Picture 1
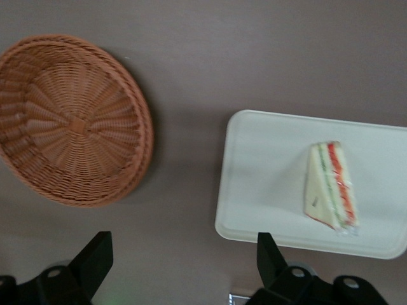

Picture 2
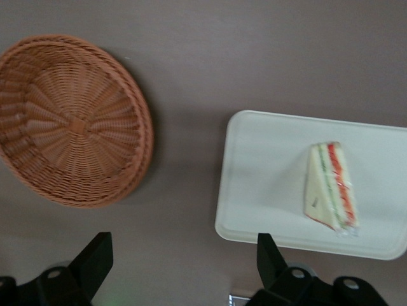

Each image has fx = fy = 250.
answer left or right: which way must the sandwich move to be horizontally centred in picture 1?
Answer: left
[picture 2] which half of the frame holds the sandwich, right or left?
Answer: right
